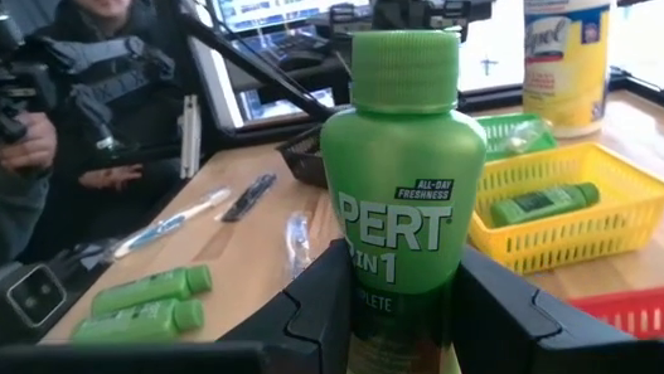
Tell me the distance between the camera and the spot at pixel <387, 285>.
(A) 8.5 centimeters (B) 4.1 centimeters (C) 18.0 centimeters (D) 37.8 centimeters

(A)

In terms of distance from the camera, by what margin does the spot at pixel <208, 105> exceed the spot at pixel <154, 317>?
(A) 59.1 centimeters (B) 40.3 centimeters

(B)

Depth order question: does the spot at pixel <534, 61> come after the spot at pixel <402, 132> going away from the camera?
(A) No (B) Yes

(B)

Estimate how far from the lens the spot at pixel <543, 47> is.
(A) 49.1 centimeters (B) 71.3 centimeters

(A)

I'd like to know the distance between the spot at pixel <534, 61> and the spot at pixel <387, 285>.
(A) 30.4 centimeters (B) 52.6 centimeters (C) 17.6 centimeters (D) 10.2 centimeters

(B)

